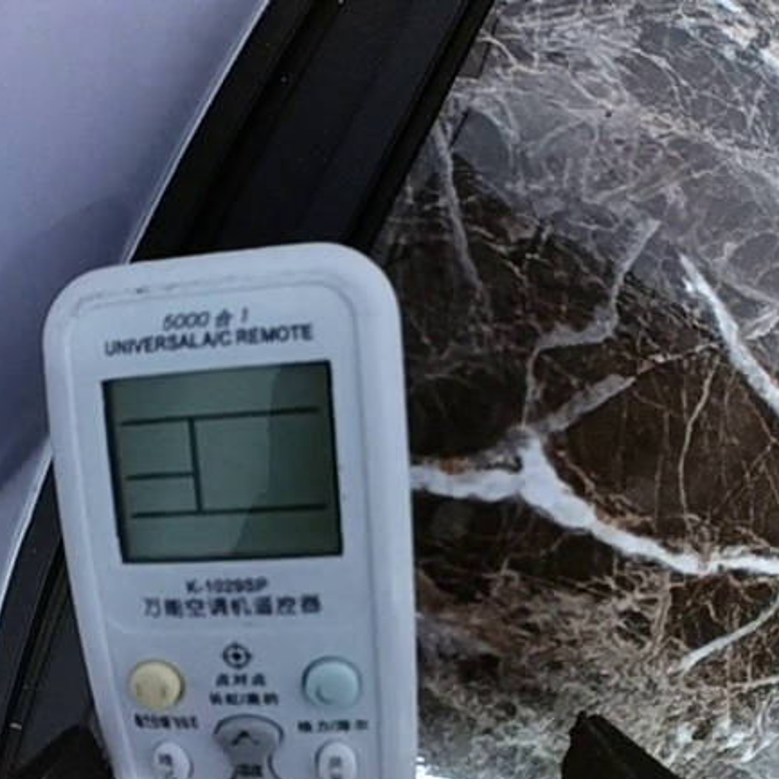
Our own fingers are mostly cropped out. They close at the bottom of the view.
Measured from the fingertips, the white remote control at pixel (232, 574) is 4.1 centimetres away.
